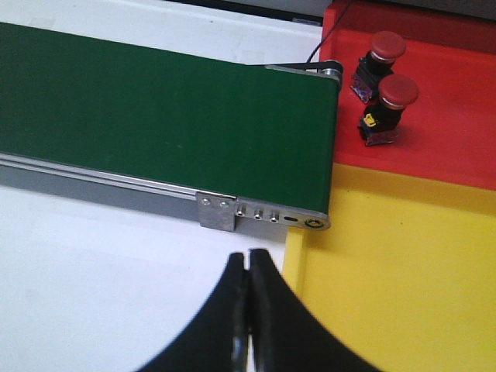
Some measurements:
What move, in millimeters along the camera axes (x forward, y left, z up), would bring the gripper's fingertips exactly to the red button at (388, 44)? 289, -148, 172
